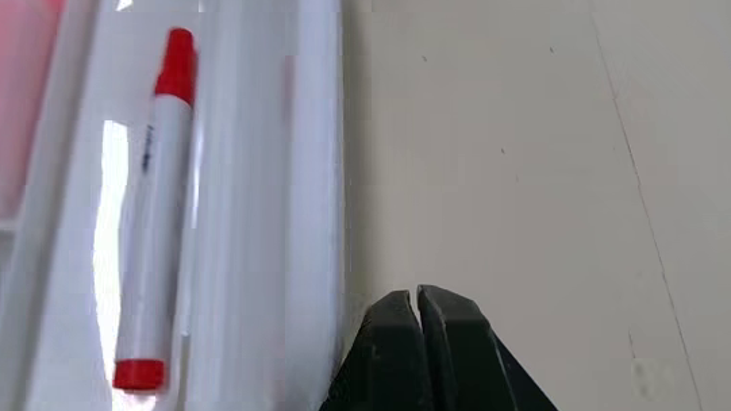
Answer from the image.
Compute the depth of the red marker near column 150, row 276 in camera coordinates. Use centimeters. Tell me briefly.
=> In camera coordinates, the red marker near column 150, row 276 has a depth of 15.8 cm.
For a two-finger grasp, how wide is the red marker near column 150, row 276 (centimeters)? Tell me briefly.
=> To grasp the red marker near column 150, row 276, the gripper must open about 1.5 cm.
